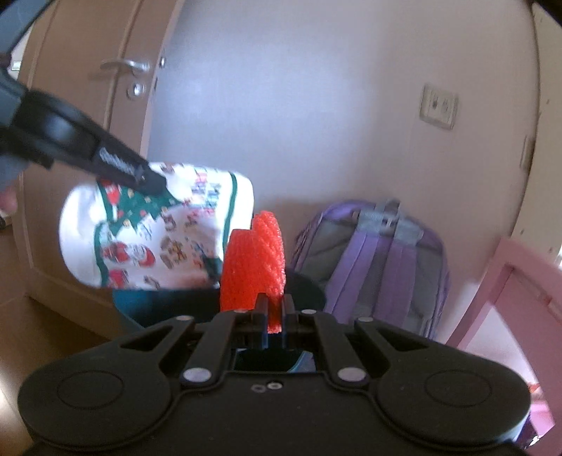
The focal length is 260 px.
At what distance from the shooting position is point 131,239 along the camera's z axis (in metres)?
0.20

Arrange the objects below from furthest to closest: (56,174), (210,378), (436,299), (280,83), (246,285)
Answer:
(56,174) → (280,83) → (436,299) → (246,285) → (210,378)

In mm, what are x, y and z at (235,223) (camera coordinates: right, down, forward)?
(-38, -11, 242)

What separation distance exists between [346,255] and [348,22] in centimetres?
54.6

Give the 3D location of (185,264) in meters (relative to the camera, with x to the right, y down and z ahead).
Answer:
(-0.080, 0.026, 0.222)

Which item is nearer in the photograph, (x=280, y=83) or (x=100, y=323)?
(x=280, y=83)

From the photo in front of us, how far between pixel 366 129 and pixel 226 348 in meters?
0.56

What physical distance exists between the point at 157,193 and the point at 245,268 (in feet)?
0.34

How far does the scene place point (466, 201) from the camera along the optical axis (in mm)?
476

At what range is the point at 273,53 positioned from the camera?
0.52 m

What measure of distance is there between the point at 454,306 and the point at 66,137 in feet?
2.49

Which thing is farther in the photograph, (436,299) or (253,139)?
(253,139)

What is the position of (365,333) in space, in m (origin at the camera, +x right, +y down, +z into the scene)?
(0.029, 0.032, 0.077)

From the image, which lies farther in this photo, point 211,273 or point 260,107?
point 260,107

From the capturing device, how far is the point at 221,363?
60mm

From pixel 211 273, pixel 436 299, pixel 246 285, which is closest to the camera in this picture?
pixel 246 285

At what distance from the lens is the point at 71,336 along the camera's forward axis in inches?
31.24

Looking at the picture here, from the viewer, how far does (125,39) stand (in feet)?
1.54

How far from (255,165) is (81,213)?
484mm

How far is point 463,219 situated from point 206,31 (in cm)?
82.6

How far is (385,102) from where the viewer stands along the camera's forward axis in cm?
48.4

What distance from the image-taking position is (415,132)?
18.92 inches

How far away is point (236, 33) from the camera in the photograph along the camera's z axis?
52.1 cm
